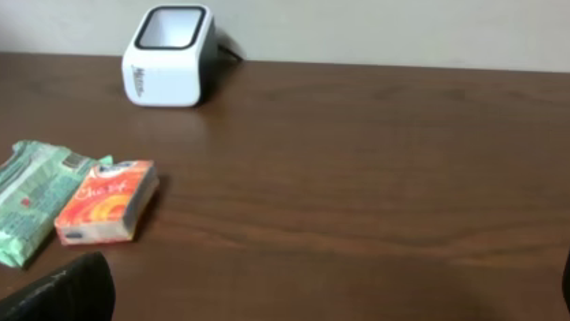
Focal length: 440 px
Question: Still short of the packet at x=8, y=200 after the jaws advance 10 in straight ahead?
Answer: No.

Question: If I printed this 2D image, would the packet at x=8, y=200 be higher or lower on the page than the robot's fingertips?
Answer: Higher.

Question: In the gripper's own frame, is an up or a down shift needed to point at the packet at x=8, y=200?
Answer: down

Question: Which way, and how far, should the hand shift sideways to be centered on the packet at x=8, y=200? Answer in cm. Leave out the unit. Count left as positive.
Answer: 23.9

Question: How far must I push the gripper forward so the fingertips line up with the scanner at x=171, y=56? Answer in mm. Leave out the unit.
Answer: 399

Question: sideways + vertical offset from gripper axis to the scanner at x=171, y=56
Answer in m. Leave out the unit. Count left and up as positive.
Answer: 0.177, -0.060

